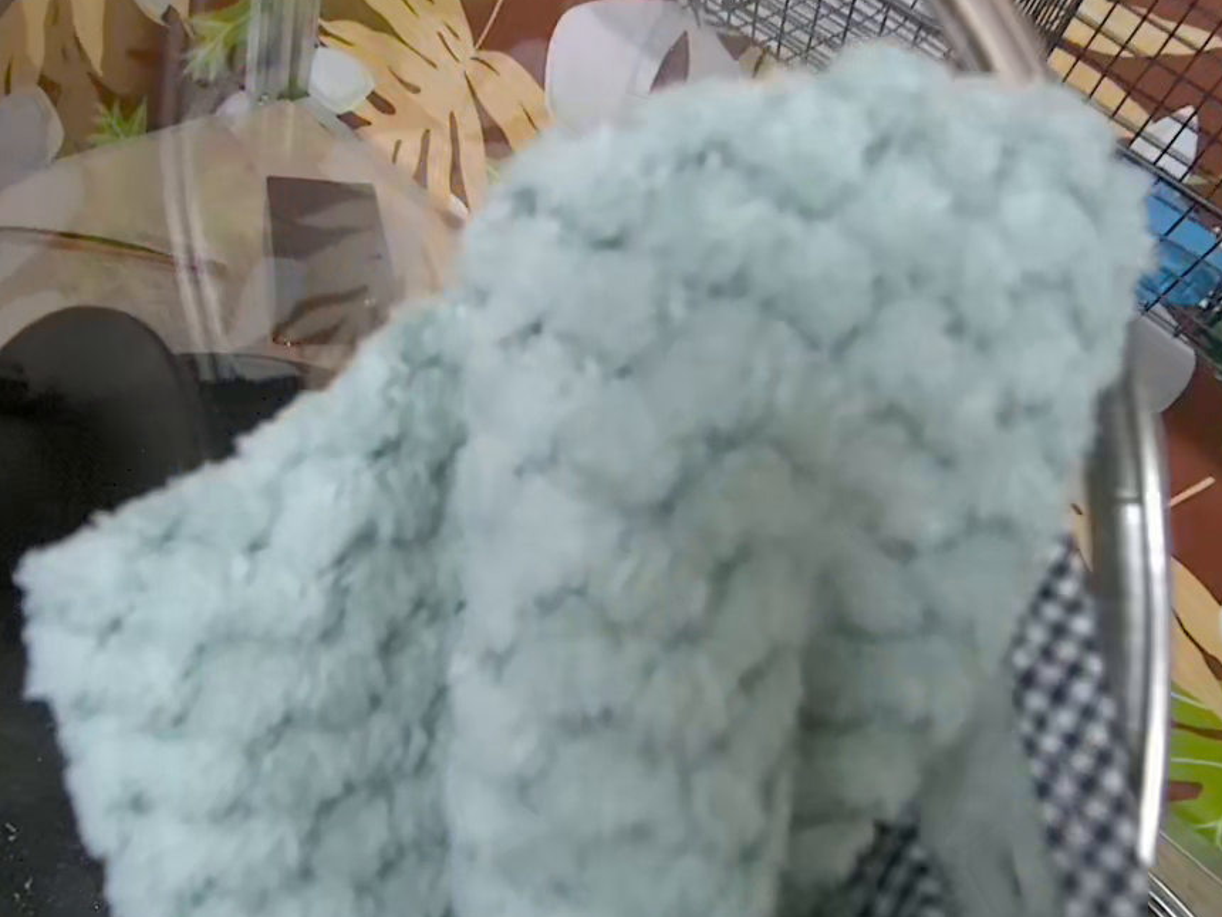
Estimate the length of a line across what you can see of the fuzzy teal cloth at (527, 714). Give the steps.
Real span ≈ 8.6 cm
Opposite edges: (105, 868), (1065, 518)
Span in the image = √((1065 − 105)² + (868 − 518)²) = 1022 px
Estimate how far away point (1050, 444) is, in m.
0.072
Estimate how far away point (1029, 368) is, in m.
0.071
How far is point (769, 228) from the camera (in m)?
0.070
